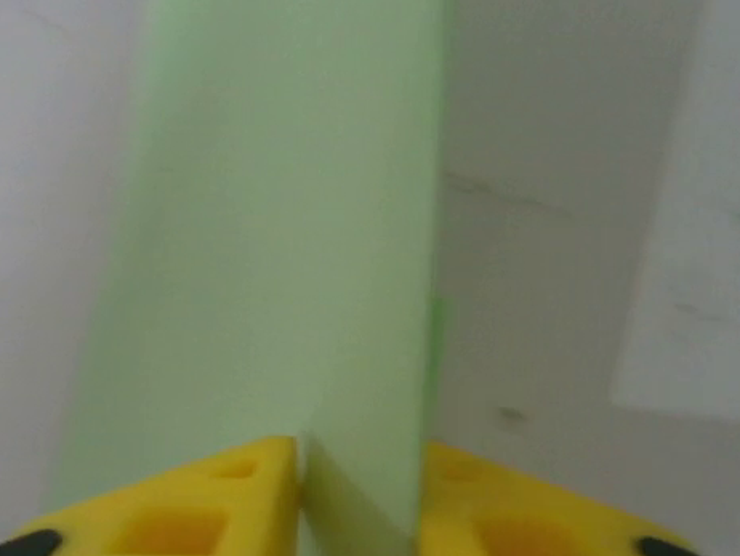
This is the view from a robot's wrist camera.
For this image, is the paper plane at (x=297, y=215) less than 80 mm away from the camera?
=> No.
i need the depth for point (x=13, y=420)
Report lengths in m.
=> 0.137 m.
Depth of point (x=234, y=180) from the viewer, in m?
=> 0.128 m.
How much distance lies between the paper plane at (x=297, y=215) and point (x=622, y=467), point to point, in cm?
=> 7.8 cm.
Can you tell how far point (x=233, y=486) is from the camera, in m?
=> 0.074 m.
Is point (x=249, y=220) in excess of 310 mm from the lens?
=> No.
